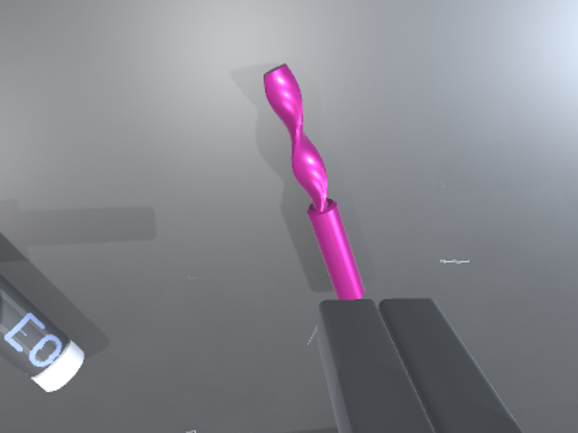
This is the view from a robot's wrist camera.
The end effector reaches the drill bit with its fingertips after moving 1cm to the left, 1cm up and 5cm forward.
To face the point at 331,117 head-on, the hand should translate 0cm to the left and 4cm up.
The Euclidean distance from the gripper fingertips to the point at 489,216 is 9cm.
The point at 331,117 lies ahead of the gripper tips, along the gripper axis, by 6cm.
